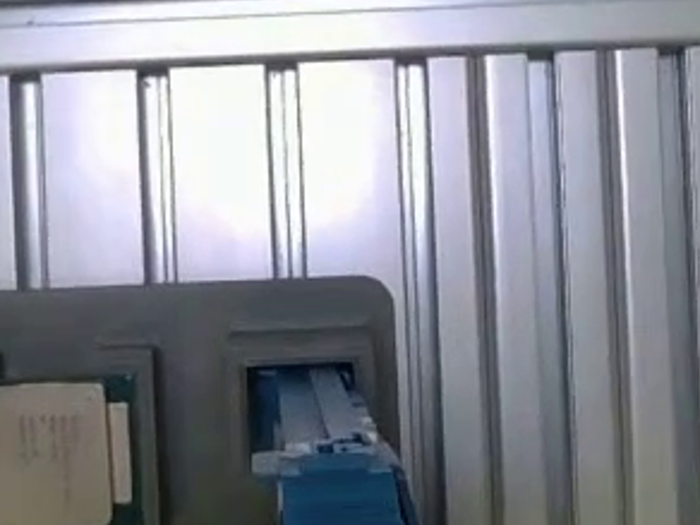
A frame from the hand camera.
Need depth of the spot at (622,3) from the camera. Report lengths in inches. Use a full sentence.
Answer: The distance from the camera to the spot at (622,3) is 11.4 in.
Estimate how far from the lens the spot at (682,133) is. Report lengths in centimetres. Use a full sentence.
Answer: The camera is separated from the spot at (682,133) by 29.4 cm.
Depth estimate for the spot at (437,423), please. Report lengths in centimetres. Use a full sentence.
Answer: Relative to the camera, the spot at (437,423) sits at a depth of 28.9 cm.
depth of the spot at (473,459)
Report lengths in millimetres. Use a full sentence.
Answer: The camera sees the spot at (473,459) at a depth of 289 mm.
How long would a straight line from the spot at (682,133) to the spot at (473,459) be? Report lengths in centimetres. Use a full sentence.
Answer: The spot at (682,133) and the spot at (473,459) are 11.8 cm apart.
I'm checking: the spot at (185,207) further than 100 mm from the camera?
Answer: Yes
